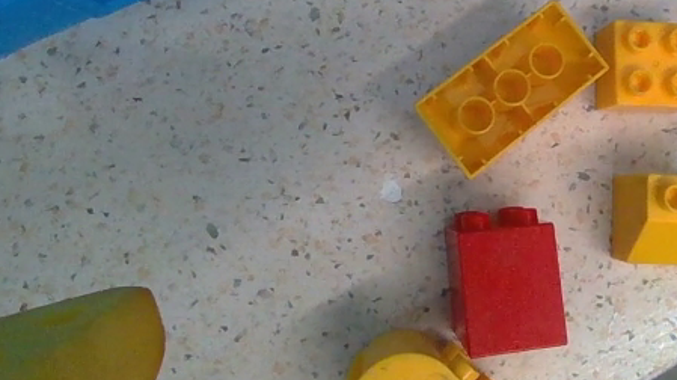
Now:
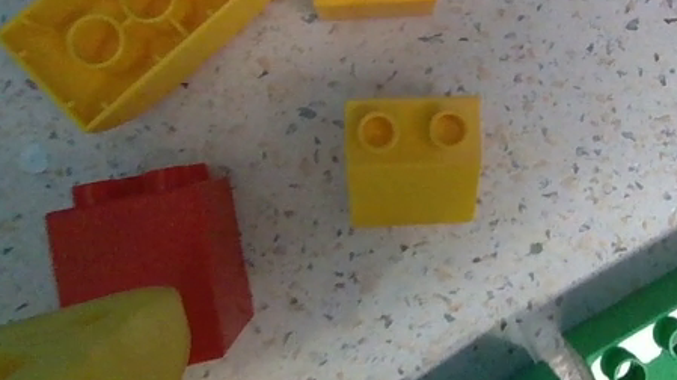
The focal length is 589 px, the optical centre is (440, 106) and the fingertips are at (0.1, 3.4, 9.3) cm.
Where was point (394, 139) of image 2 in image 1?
out of view
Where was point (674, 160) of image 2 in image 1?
out of view
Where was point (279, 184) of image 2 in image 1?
[561, 227]
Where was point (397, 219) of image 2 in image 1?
[661, 259]
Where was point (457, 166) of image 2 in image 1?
out of view
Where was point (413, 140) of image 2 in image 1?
out of view
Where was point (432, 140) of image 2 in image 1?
out of view
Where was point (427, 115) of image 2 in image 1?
out of view
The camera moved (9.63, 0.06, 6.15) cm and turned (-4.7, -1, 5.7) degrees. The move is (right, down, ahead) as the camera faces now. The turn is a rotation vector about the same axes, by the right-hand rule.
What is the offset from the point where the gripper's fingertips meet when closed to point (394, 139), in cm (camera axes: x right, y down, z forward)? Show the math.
Match in image 1: out of view, so can't triangulate
Estimated depth ≈ 13.0 cm
Right of the camera = (x − centre x) × depth / focal length = (394 − 440) × 13.0 / 589 = -1.0 cm
Down from the camera = (y − centre y) × depth / focal length = (139 − 106) × 13.0 / 589 = 0.7 cm
From the fingertips = (right, down, depth) − fingertips = (-1.0, 0.7, 13.0) − (0.1, 3.4, 9.3) = (-1.1, -2.7, 3.7) cm
Would the fingertips close on that exact spot? no
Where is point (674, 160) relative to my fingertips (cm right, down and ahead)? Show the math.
Match in image 1: out of view, so can't triangulate
Estimated depth ≈ 17.1 cm
Right of the camera = (x − centre x) × depth / focal length = (674 − 440) × 17.1 / 589 = 6.8 cm
Down from the camera = (y − centre y) × depth / focal length = (160 − 106) × 17.1 / 589 = 1.6 cm
From the fingertips = (right, down, depth) − fingertips = (6.8, 1.6, 17.1) − (0.1, 3.4, 9.3) = (6.7, -1.8, 7.8) cm
Would the fingertips close on that exact spot? no
